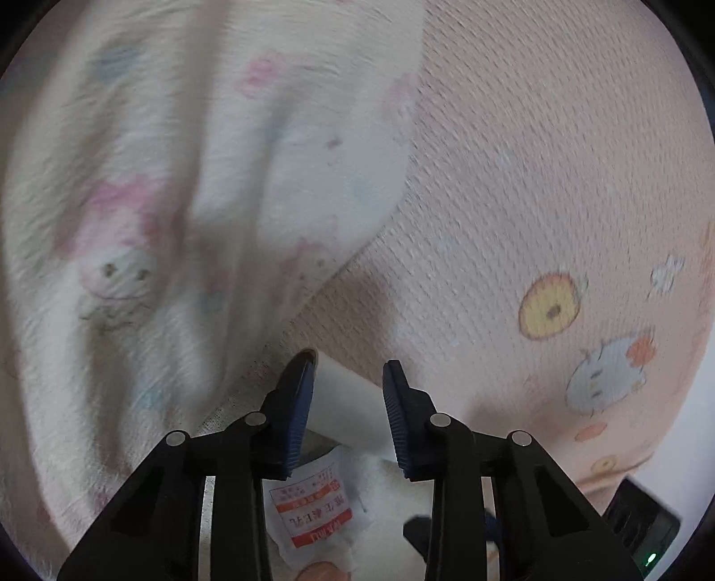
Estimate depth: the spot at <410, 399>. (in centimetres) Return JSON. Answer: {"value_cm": 9}
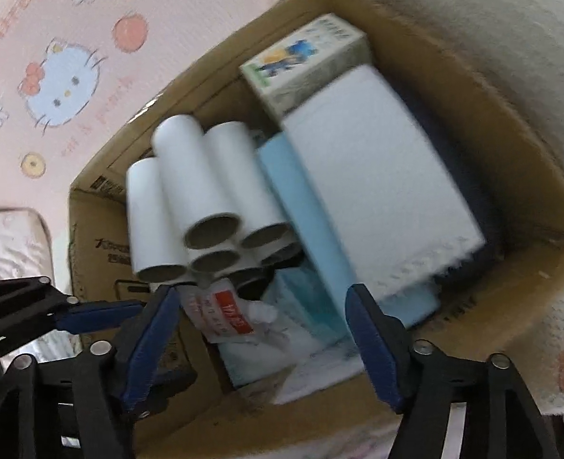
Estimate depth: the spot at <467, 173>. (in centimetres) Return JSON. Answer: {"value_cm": 15}
